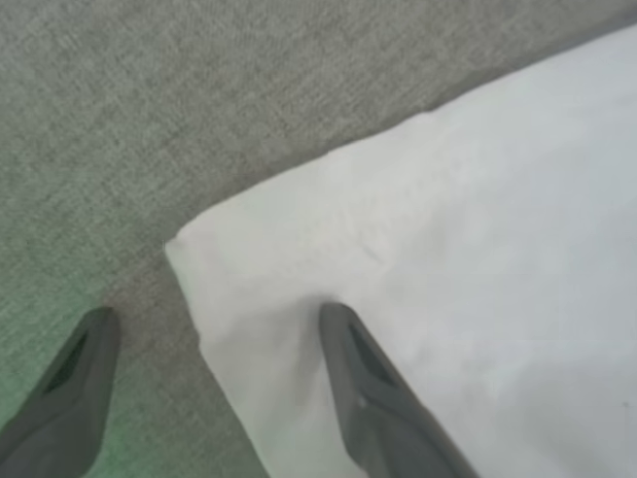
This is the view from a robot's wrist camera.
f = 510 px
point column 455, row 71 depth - 0.115 metres.
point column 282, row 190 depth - 0.103 metres.
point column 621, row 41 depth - 0.120 metres.
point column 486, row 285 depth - 0.107 metres.
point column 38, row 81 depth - 0.097 metres.
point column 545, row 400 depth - 0.108 metres.
